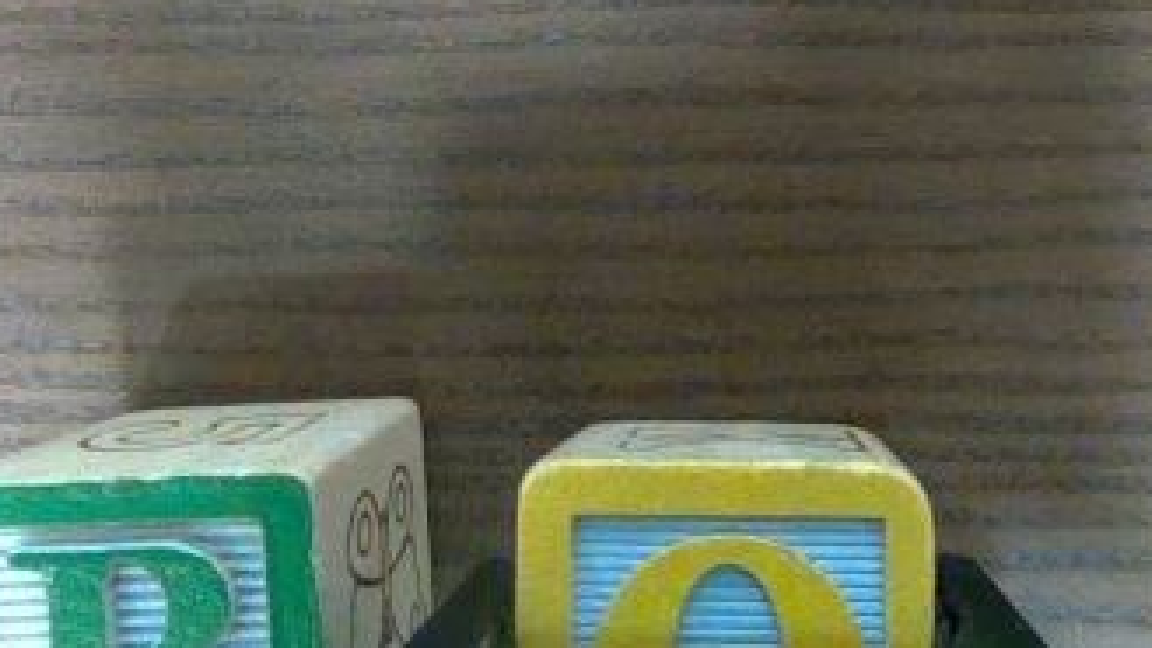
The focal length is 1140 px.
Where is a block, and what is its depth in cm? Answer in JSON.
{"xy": [719, 541], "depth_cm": 8.0}
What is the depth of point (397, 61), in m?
0.112
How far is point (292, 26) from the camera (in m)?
0.112
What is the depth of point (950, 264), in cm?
11.1
